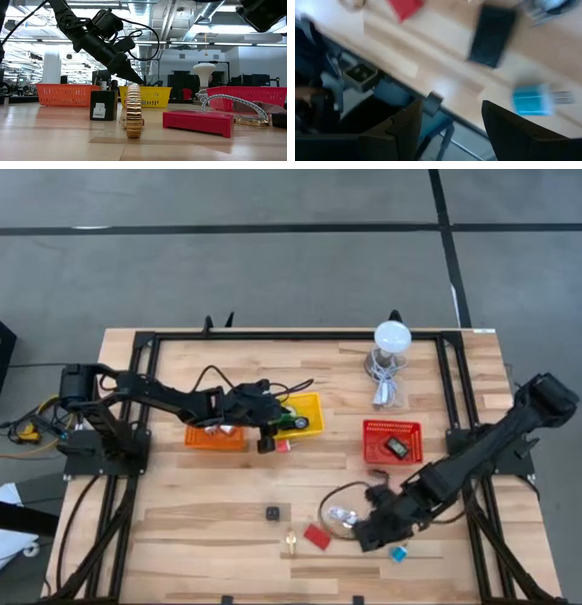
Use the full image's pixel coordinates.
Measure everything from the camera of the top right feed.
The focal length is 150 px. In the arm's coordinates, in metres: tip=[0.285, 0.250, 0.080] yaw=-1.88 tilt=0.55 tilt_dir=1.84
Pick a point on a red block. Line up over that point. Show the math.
Red block: pixel (404, 8)
Spot straight below the gripper: (479, 61)
Gap right in the picture ≈ -0.093 m
Gap up in the picture ≈ 0.048 m
Picture right, in the arm's axes = (cos(yaw), sin(yaw)) = (cos(-1.88), sin(-1.88)) = (-0.304, -0.953)
Picture up, in the arm's axes = (-sin(yaw), cos(yaw)) = (0.953, -0.304)
Move = gap right × picture right + gap up × picture up = -0.093 × (-0.304, -0.953) + 0.048 × (0.953, -0.304) = (0.074, 0.074) m
Goal = tip + move = (0.285, 0.250) + (0.074, 0.074) = (0.359, 0.324) m
Distance to move = √(0.074² + 0.074²) = 0.105 m
Already lined up (within 0.02 m)? 0.105 ≥ 0.02, so no
